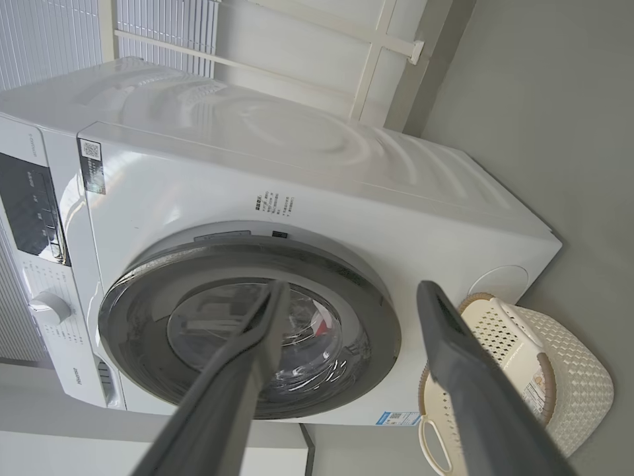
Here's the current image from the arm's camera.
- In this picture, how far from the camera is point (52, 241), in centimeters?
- 45 centimeters
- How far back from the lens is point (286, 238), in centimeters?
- 42 centimeters
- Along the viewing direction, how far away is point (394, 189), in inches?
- 18 inches
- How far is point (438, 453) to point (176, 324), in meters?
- 0.48 meters
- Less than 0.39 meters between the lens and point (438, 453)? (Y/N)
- N
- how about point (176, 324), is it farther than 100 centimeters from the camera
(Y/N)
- N
